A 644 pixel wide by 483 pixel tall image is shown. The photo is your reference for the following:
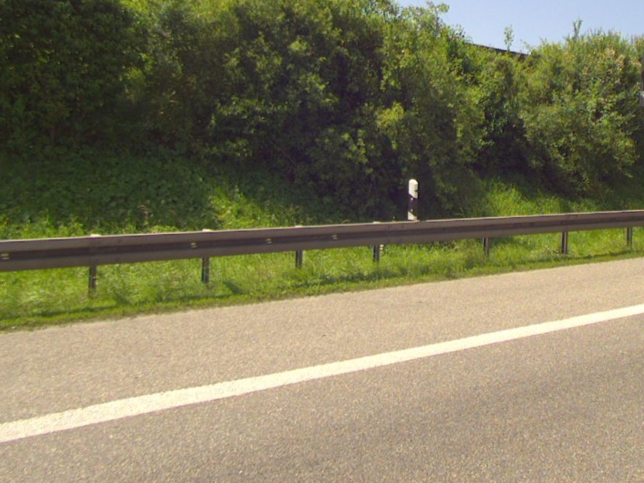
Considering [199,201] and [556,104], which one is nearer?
[199,201]

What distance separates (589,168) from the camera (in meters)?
18.7

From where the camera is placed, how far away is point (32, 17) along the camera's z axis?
39.5 feet

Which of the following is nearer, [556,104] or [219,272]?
[219,272]

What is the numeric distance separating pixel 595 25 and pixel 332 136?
1177 cm

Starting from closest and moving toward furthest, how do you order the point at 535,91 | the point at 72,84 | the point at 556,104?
the point at 72,84 < the point at 556,104 < the point at 535,91

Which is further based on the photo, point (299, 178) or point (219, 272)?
point (299, 178)

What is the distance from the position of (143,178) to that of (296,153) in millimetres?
3294

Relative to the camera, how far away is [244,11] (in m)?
14.0

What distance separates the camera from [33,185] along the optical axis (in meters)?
11.9

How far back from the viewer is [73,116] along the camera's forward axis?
1290 centimetres

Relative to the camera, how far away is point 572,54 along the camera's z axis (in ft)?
68.0

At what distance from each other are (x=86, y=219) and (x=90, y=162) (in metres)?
1.55

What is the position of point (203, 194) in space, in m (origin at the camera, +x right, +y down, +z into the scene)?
(-1.94, -0.77, 12.95)

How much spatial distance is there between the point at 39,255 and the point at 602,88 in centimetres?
1664

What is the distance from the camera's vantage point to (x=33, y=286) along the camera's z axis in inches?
331

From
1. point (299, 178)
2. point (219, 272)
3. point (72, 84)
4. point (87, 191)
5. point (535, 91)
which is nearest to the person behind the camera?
point (219, 272)

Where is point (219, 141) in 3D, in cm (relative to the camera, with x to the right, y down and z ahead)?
(-183, -174, 1393)

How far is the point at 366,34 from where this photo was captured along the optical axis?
49.8 ft

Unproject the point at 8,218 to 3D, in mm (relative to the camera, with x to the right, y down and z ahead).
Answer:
(-4335, -329, 11114)

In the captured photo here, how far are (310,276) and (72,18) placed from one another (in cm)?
584

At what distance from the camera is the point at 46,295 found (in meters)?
8.29

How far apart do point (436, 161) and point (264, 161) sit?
10.6 ft
